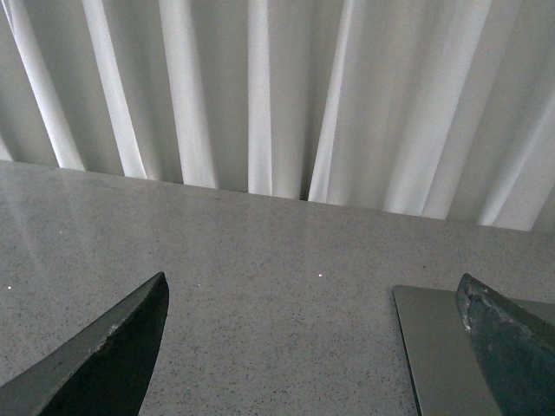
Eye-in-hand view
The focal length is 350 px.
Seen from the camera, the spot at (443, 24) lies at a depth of 508mm.
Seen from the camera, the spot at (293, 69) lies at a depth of 566mm.
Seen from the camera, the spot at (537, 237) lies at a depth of 652mm.
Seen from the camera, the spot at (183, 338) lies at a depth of 411mm.
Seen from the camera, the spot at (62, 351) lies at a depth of 68mm.
